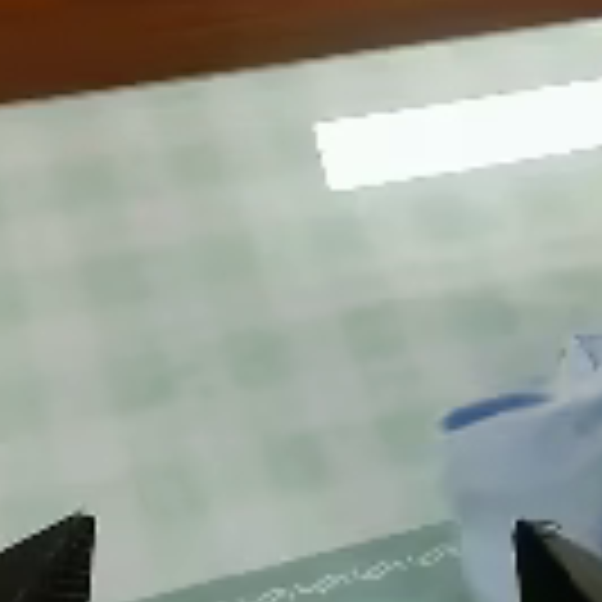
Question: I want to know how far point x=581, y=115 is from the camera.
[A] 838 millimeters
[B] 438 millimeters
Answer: A

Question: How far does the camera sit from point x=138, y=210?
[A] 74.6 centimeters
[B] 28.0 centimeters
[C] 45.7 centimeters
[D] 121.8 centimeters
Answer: A

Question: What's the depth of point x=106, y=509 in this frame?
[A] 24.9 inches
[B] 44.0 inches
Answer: A

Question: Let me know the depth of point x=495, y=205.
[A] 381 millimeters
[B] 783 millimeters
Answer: B

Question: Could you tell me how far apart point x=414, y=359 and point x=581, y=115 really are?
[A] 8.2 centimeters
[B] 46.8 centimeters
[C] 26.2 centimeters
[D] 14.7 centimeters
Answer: C

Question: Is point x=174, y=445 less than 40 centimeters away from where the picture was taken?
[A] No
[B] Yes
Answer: A

